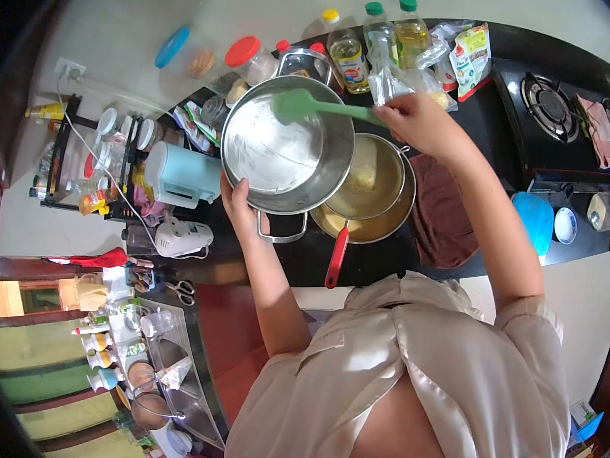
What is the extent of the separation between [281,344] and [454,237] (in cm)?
45.3

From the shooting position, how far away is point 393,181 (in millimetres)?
448

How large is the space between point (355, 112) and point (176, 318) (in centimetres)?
103.3

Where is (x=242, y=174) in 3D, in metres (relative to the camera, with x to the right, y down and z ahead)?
(-0.112, -0.096, 0.397)

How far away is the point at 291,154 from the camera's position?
0.42 metres

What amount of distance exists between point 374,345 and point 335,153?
32.2 centimetres

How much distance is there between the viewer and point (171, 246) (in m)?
0.64

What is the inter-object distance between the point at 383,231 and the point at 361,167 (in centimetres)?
15.0

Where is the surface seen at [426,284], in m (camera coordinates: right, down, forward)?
(0.230, 0.106, 0.397)

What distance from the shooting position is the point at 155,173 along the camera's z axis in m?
0.54

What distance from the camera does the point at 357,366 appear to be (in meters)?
0.20

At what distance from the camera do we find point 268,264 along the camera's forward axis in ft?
1.23

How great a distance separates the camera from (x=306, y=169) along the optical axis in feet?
1.46

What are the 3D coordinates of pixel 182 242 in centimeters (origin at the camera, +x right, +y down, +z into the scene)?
(-38.5, 4.1, 66.3)

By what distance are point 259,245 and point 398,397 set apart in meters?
0.28

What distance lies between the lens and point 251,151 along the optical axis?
391 millimetres

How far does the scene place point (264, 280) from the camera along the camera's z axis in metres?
0.37
